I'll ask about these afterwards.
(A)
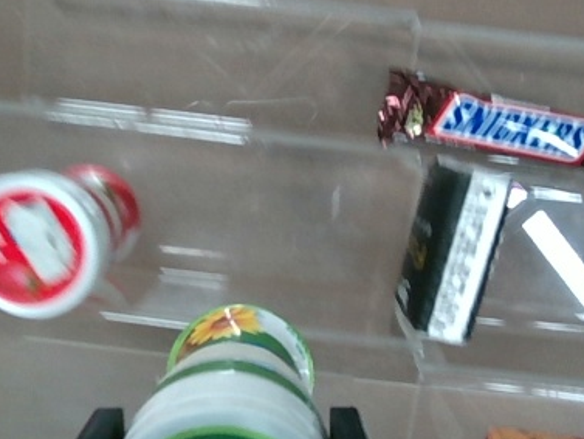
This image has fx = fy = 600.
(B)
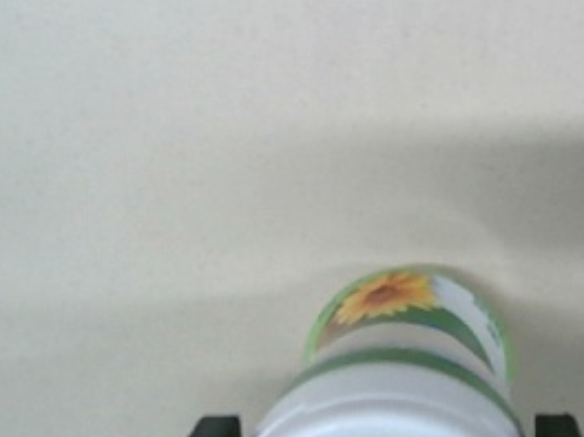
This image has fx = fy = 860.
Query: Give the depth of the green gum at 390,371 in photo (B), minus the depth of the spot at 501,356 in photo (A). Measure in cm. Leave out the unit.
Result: -20.6
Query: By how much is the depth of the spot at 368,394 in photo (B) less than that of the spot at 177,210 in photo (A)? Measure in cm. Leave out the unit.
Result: 24.9
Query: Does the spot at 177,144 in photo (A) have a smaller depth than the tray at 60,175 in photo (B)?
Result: Nope.
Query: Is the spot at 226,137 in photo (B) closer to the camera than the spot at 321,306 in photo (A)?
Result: Yep.
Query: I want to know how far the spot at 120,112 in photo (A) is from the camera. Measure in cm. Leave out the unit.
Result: 38.2
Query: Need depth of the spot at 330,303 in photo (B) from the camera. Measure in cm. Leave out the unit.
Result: 21.1
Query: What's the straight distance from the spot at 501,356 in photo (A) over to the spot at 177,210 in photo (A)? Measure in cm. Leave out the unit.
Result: 22.0
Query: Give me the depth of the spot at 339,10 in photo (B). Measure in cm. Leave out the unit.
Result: 21.4
